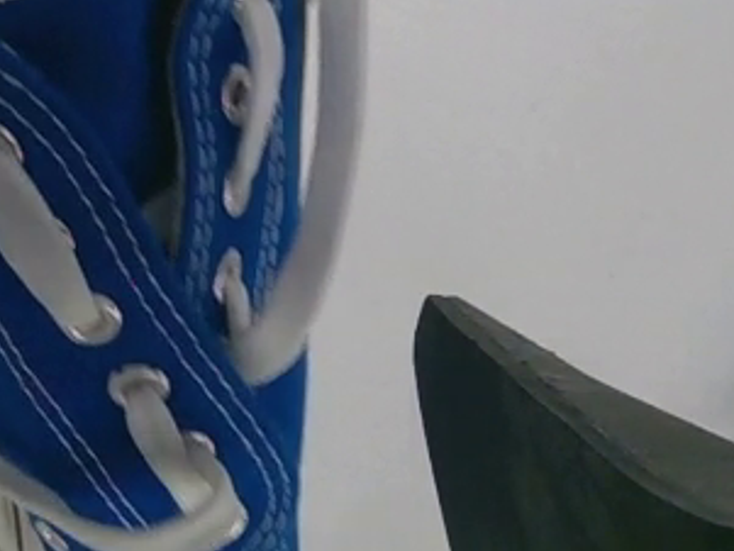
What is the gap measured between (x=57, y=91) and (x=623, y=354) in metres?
0.335

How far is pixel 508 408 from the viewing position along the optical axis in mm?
117

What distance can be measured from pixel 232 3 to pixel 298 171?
1.30 inches

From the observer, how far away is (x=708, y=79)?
347 mm

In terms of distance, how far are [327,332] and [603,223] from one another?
11.1 cm

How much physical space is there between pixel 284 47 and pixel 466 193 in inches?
5.93

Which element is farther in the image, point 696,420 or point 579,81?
point 696,420

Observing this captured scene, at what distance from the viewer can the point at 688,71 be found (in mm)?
336

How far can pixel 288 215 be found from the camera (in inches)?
6.63

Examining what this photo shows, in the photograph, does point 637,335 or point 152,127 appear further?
point 637,335

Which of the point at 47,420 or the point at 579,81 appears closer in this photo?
the point at 47,420

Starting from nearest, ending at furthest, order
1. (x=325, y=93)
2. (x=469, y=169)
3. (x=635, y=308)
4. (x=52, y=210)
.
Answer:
(x=52, y=210) → (x=325, y=93) → (x=469, y=169) → (x=635, y=308)

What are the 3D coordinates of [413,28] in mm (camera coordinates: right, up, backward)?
(10, 57, -246)

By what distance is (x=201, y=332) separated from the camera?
0.159 m

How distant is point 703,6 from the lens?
32.0 cm

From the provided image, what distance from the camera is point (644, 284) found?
1.339ft

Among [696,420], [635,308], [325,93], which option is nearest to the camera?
[325,93]

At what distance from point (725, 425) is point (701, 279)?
0.150m

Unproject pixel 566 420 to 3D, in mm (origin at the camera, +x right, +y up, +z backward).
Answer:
(18, -13, -103)

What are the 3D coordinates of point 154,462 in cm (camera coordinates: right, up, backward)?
(-3.3, -2.9, -16.3)

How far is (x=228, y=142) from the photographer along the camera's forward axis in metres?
0.152

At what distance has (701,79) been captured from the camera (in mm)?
344

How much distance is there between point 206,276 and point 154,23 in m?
0.039
